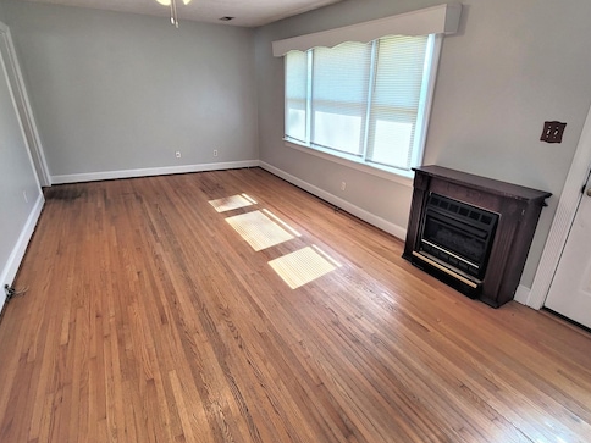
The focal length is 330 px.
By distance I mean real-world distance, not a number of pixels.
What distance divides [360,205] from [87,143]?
4215mm

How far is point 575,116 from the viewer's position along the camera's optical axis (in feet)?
6.47

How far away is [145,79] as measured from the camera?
204 inches

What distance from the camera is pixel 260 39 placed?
18.2 feet

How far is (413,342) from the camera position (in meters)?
2.00

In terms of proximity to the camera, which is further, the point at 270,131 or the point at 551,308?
the point at 270,131

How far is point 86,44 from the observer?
4702 mm

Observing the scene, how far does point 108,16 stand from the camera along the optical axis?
4707 millimetres

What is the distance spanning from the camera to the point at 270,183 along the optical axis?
5366mm

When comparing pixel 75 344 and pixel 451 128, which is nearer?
pixel 75 344

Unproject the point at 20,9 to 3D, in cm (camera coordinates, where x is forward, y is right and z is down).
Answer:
(429, -346, -266)

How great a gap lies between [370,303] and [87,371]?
1797 millimetres

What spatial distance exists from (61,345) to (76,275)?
897 mm

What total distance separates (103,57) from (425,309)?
5352mm

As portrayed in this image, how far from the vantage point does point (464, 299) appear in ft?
7.97

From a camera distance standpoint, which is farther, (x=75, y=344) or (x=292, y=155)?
(x=292, y=155)

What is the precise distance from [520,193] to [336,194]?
7.88ft

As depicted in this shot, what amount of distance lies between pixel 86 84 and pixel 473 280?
18.1 ft

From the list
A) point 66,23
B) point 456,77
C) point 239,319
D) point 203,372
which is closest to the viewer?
point 203,372

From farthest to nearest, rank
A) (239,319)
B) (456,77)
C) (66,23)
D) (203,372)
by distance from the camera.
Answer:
(66,23) → (456,77) → (239,319) → (203,372)

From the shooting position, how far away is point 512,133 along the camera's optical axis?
90.5 inches

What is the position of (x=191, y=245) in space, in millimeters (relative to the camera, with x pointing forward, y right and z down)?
(3227, -1014, 245)

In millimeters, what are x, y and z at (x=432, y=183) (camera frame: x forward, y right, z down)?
(2681, 1124, -303)
